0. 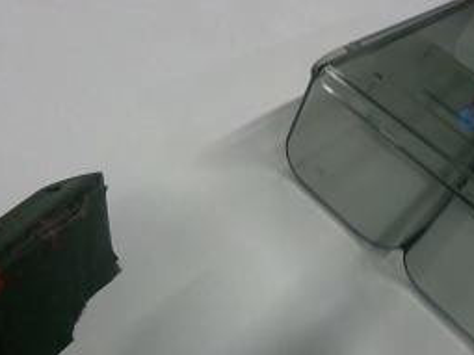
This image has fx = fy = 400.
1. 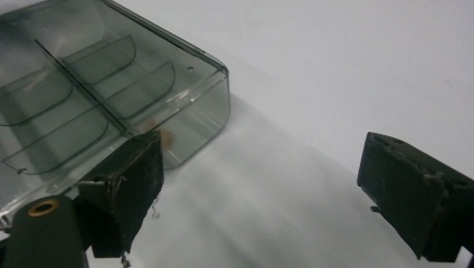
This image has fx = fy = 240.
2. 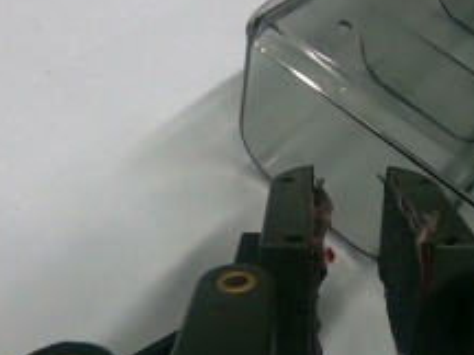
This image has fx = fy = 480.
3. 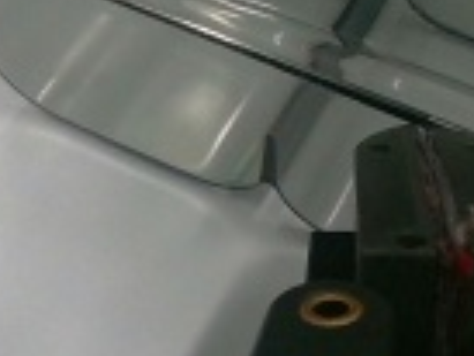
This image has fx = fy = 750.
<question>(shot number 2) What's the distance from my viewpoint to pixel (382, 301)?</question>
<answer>Around 124 mm.</answer>
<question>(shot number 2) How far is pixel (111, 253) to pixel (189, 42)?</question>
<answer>The distance is about 83 mm.</answer>
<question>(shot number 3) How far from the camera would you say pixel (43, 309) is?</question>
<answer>Around 136 mm.</answer>
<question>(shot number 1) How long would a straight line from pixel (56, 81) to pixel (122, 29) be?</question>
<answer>Around 74 mm, point to point.</answer>
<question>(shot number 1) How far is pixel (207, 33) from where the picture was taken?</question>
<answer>It's about 257 mm away.</answer>
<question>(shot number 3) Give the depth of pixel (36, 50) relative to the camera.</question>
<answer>Around 136 mm.</answer>
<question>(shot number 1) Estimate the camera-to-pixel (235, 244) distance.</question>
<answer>Roughly 128 mm from the viewpoint.</answer>
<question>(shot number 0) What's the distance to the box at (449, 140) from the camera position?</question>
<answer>I'd estimate 202 mm.</answer>
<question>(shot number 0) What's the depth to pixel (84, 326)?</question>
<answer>The depth is 114 mm.</answer>
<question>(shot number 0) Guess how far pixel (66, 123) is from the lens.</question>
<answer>About 158 mm from the camera.</answer>
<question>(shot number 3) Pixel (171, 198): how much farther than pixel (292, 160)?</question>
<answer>I'd say 22 mm.</answer>
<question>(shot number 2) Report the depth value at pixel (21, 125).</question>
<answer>Roughly 148 mm from the viewpoint.</answer>
